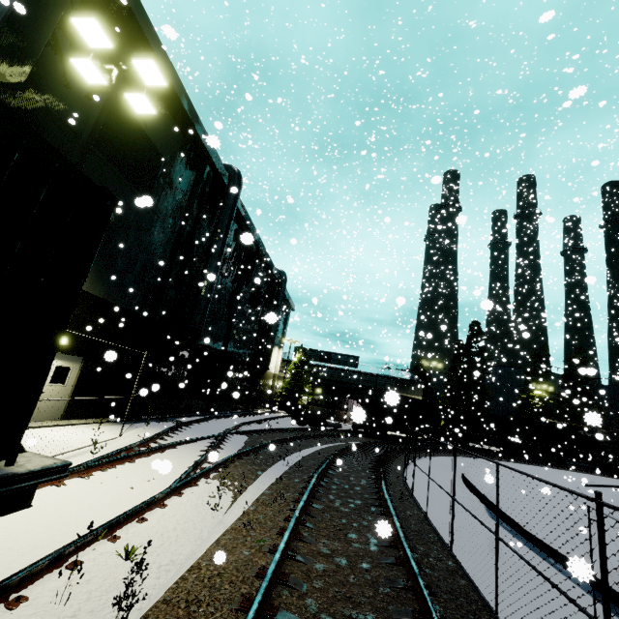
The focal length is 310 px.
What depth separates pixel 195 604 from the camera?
3.59 meters

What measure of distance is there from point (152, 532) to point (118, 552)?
796mm

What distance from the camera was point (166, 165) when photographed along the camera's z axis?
1603 centimetres

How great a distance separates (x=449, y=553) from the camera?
6375 millimetres

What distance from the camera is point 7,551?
12.4 ft

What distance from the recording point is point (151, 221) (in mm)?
15461

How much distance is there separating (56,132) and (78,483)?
433 inches

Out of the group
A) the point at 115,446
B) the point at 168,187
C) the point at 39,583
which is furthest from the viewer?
the point at 168,187

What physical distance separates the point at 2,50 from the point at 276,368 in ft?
131

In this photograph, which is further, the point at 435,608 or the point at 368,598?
the point at 368,598

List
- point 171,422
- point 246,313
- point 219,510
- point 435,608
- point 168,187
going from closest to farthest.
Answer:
1. point 435,608
2. point 219,510
3. point 171,422
4. point 168,187
5. point 246,313

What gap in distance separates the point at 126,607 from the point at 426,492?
11088 mm

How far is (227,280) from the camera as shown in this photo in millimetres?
25203

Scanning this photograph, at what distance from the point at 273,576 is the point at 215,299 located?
68.6 feet

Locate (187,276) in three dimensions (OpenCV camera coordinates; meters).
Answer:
(-7.62, -2.08, 19.28)

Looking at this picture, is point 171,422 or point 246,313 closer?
point 171,422

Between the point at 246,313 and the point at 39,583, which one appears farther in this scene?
the point at 246,313

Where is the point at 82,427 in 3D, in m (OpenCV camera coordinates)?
(-8.71, 4.55, 11.88)

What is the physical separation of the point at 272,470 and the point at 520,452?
40.3 meters

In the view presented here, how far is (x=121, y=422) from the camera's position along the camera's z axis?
14500 mm

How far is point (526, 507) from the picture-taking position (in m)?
11.4

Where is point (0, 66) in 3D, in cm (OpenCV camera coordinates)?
(-823, -648, 824)

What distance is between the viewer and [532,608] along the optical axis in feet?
16.3
